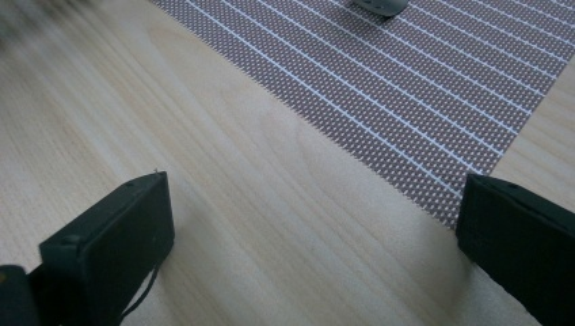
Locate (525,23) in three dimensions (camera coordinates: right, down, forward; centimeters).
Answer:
(11.4, -6.6, 14.0)

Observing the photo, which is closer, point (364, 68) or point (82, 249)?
point (82, 249)

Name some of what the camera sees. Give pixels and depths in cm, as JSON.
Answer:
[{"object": "placemat", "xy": [407, 87], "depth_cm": 12.3}]

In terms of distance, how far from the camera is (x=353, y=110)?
0.387ft

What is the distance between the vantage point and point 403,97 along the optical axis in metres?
0.121

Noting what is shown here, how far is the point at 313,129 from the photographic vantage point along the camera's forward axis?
11.4cm

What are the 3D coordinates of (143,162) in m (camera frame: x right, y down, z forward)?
(-0.053, 0.000, 0.108)

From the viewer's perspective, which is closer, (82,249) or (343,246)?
(82,249)

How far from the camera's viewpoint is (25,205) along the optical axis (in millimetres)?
101

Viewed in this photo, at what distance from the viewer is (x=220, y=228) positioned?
97mm

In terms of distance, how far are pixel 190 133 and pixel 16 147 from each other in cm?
6.6

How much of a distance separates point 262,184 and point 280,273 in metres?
0.031

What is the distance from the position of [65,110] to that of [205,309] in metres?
0.097

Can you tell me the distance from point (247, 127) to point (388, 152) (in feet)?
0.178

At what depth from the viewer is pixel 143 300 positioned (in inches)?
3.46

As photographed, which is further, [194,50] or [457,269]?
[194,50]

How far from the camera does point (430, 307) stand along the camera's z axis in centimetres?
8.7

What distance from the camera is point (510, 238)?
6.5 cm
